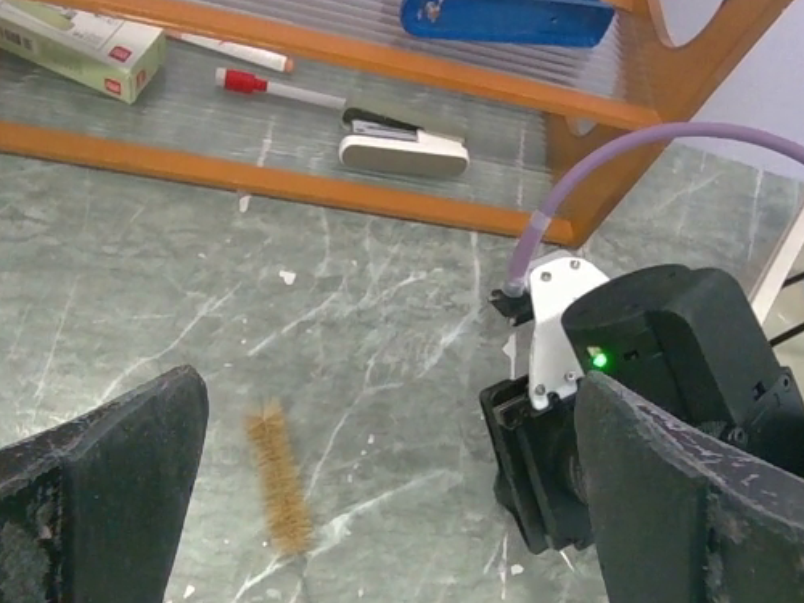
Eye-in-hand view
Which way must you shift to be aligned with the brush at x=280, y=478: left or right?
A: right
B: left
B
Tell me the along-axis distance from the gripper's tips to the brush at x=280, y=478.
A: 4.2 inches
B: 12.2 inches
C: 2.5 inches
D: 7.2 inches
A
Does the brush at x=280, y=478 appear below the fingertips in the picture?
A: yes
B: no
A
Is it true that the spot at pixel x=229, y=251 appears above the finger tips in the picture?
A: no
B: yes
B
